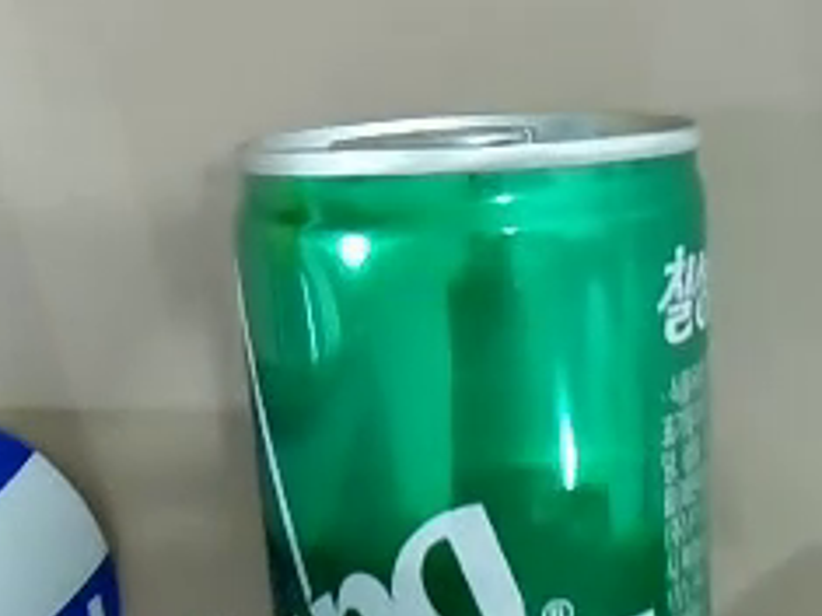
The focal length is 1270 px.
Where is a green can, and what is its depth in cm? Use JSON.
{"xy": [473, 288], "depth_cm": 11.5}
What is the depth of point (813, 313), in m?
0.16
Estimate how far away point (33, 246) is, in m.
0.17
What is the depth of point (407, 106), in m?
0.16
